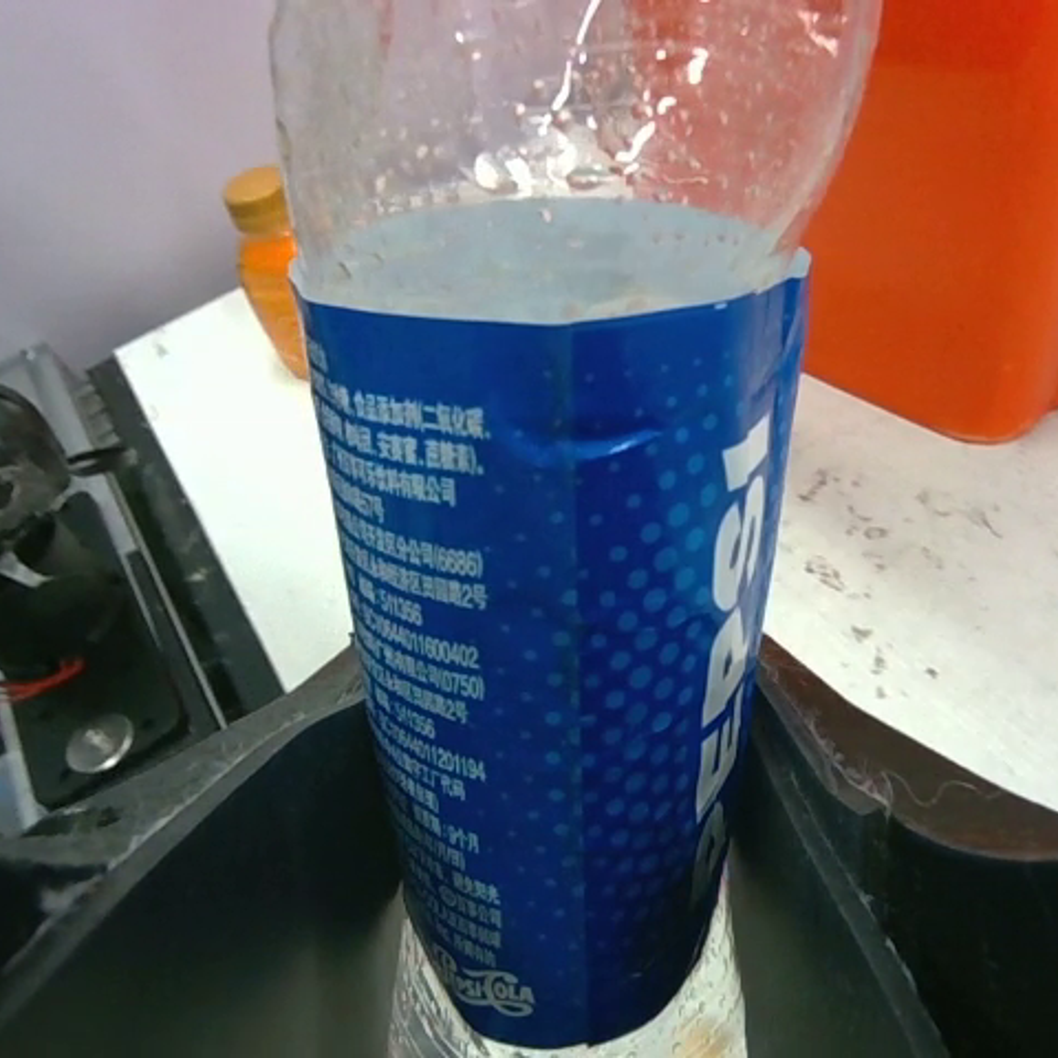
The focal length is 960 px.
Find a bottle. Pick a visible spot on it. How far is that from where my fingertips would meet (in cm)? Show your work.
Where the fingertips would meet: at (571, 645), depth ≈ 14.9 cm
Bottle: at (256, 188), depth ≈ 51.4 cm
Ahead = object depth - fingertip depth = 51.4 - 14.9 = 36.5 cm
Right of the fingertips ≈ -17.7 cm
Down from the fingertips ≈ -20.1 cm
Total distance = √(ahead² + right² + down²) = √(36.5² + (-17.7)² + (-20.1)²) = 45.3 cm
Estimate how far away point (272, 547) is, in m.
0.502
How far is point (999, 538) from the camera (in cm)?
42.0
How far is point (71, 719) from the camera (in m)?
0.436
